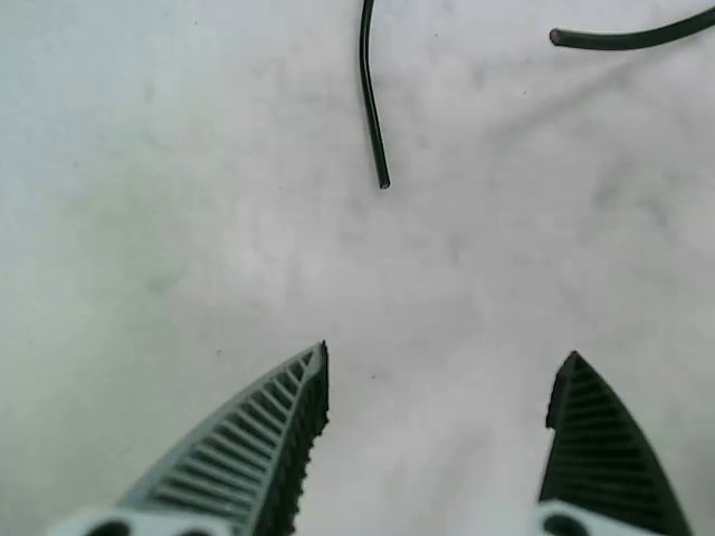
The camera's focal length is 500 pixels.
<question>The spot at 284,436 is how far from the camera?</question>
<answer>0.094 m</answer>
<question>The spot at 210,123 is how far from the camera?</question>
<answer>0.189 m</answer>
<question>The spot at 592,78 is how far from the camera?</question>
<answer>0.158 m</answer>
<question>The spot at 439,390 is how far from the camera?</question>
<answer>0.159 m</answer>
